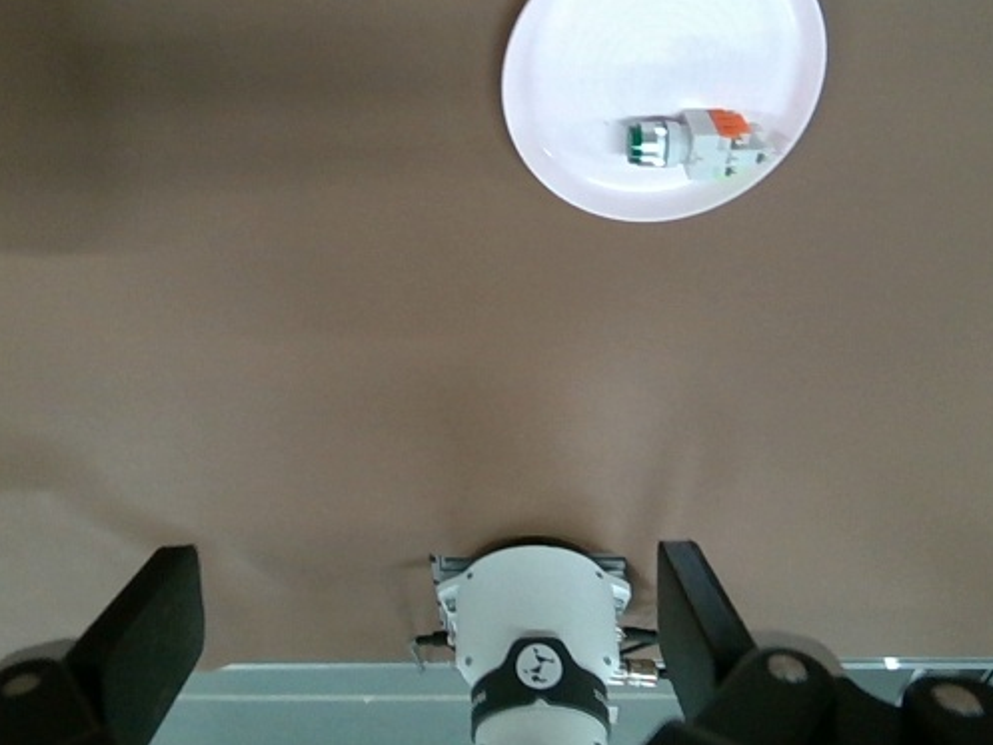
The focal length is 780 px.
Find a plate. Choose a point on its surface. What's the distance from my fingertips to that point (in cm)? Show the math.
Where the fingertips would meet: pixel (429, 554), depth: about 16.4 cm
Plate: pixel (672, 14), depth: about 43.6 cm
Forward = object depth - fingertip depth = 43.6 - 16.4 = 27.2 cm
Right of the fingertips: about 12.0 cm
Down from the fingertips: about -20.6 cm
Total distance = sqrt(forward^2 + right^2 + down^2) = sqrt(27.2^2 + 12.0^2 + (-20.6)^2) = 36.2 cm
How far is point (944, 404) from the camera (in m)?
0.621
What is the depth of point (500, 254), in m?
0.540
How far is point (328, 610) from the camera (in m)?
0.808
